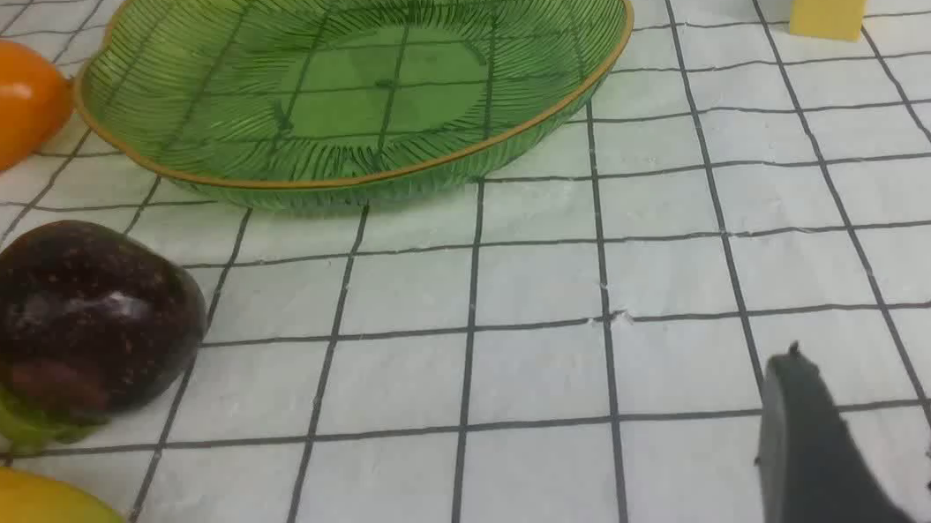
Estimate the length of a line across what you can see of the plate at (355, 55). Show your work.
Physical span ≈ 23.6 cm
Edge pixels: (79, 97), (632, 21)
Span in the image = √((632 − 79)² + (97 − 21)²) = 558 px
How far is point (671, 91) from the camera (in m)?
0.38
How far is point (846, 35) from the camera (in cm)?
40.2
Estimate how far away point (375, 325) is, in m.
0.28
